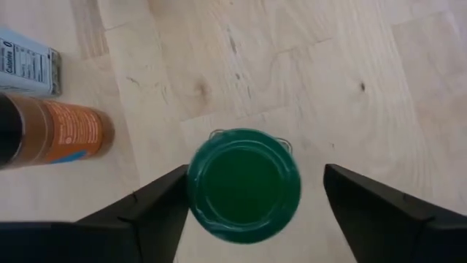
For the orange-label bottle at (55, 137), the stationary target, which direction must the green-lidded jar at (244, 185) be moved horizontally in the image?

left

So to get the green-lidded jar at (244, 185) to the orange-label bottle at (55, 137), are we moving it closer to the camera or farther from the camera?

farther

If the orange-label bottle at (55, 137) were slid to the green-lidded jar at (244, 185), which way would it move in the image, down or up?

down

